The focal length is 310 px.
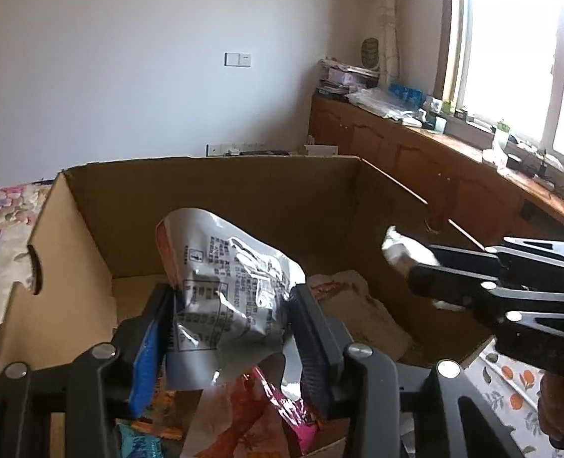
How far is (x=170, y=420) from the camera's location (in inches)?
6.72

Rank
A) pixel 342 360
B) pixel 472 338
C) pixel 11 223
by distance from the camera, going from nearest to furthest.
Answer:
pixel 342 360 → pixel 472 338 → pixel 11 223

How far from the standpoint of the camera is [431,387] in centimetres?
6.8

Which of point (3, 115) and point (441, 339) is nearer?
point (441, 339)

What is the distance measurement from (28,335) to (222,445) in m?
0.131

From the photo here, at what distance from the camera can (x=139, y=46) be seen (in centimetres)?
134.6

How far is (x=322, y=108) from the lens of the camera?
199.3cm

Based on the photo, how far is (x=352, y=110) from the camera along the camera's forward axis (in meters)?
1.759

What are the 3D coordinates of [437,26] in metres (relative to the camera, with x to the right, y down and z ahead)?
(1.020, -1.199, 1.416)

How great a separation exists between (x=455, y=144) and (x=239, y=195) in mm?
1450

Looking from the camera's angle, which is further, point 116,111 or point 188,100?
point 188,100

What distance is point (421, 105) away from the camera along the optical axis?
5.352 ft

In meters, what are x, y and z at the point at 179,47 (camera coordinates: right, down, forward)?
(-0.553, -1.035, 1.464)

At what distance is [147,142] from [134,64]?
19.24 inches

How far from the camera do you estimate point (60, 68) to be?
1.173m

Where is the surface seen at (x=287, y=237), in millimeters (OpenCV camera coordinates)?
(6, 9, 341)

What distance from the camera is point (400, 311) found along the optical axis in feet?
0.944

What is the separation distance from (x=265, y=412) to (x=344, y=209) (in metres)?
0.237

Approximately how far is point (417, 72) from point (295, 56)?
0.824m

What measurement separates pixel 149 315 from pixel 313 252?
29.3 cm

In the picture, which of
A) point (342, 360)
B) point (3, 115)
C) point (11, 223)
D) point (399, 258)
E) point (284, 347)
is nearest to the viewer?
point (342, 360)

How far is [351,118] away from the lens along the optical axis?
1.784 m

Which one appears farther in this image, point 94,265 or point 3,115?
point 3,115
